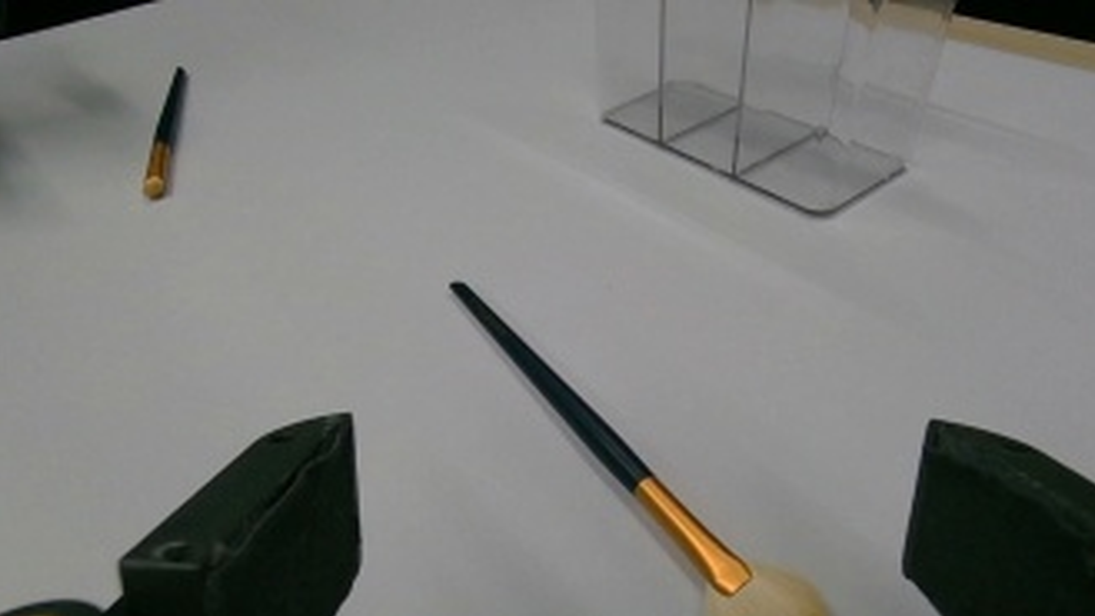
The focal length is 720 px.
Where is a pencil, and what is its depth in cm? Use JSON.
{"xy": [158, 168], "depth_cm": 32.4}
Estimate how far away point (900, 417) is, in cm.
19.6
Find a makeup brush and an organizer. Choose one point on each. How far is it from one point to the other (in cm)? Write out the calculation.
Makeup brush: pixel (767, 607), depth ≈ 15.9 cm
Organizer: pixel (777, 88), depth ≈ 25.6 cm
Gap in the image plane ≈ 16.0 cm
Depth gap = 25.6 − 15.9 = 9.7 cm
Distance = √(gap in the image plane² + depth gap²) = √(16.0² + 9.7²) = 18.7 cm
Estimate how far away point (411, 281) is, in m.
0.259
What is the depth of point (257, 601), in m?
0.068
